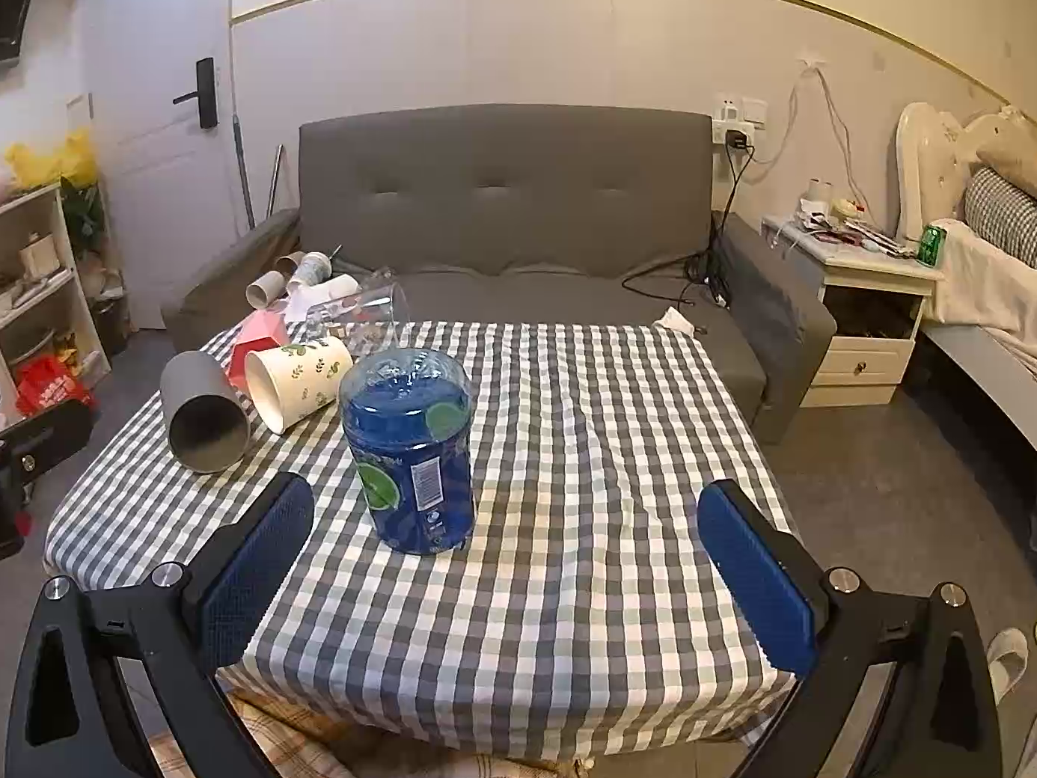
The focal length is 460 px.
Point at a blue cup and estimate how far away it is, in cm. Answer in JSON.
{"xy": [409, 450], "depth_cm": 21.6}
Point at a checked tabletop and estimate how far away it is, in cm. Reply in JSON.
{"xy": [583, 441], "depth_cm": 34.1}
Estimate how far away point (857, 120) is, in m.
1.02
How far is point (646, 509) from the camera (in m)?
0.28
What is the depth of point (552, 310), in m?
1.01
